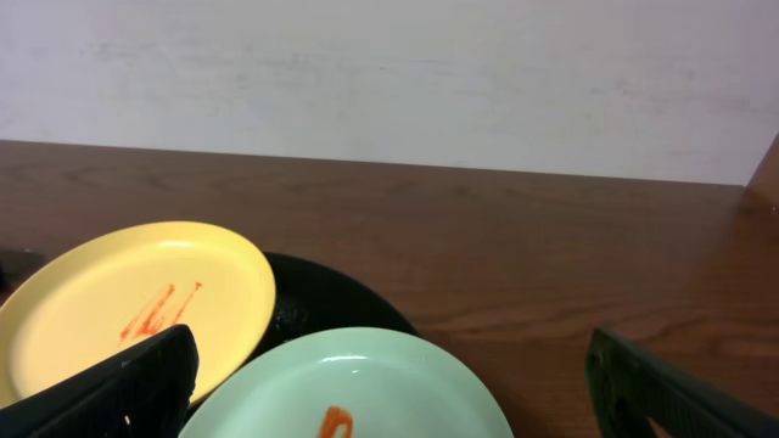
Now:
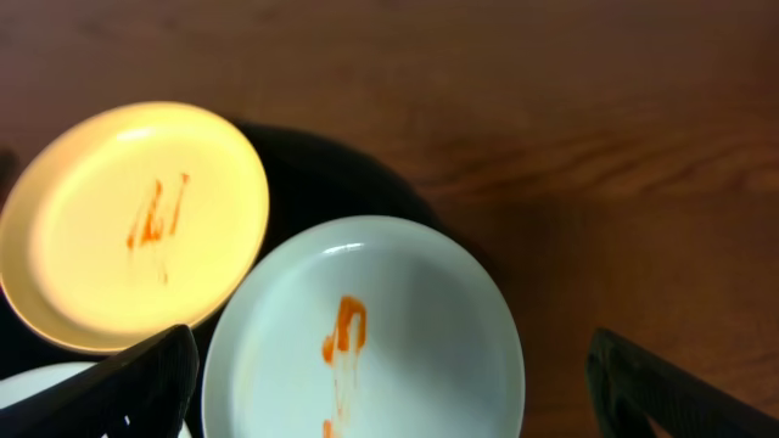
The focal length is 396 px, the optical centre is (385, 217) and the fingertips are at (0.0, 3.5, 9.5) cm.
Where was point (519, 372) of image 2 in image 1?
out of view
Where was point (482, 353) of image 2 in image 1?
out of view
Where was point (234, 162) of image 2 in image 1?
[248, 278]
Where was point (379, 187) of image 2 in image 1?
[378, 313]
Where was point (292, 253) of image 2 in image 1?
[287, 356]
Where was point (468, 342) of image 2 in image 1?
out of view
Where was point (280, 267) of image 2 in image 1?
[272, 368]
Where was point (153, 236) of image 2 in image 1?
[150, 331]
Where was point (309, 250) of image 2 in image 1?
[305, 355]
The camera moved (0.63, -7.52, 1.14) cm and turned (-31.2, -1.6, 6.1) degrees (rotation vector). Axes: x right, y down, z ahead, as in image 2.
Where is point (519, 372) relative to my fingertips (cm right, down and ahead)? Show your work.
Match in image 1: out of view, so can't triangulate
Depth by eye ~ 21.9 cm
Right of the camera = (x - centre x) * depth / focal length = (519 - 385) * 21.9 / 396 = 7.4 cm
Down from the camera = (y - centre y) * depth / focal length = (372 - 217) * 21.9 / 396 = 8.6 cm
Offset = (right, down, depth) - fingertips = (7.4, 8.6, 21.9) - (0.0, 3.5, 9.5) = (7.4, 5.1, 12.4) cm
Between the fingers? no
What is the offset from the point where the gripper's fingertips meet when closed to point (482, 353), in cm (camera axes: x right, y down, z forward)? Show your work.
Match in image 1: out of view, so can't triangulate
Depth by eye ~ 23.1 cm
Right of the camera = (x - centre x) * depth / focal length = (482 - 385) * 23.1 / 396 = 5.7 cm
Down from the camera = (y - centre y) * depth / focal length = (353 - 217) * 23.1 / 396 = 7.9 cm
Offset = (right, down, depth) - fingertips = (5.7, 7.9, 23.1) - (0.0, 3.5, 9.5) = (5.7, 4.4, 13.6) cm
Between the fingers? no
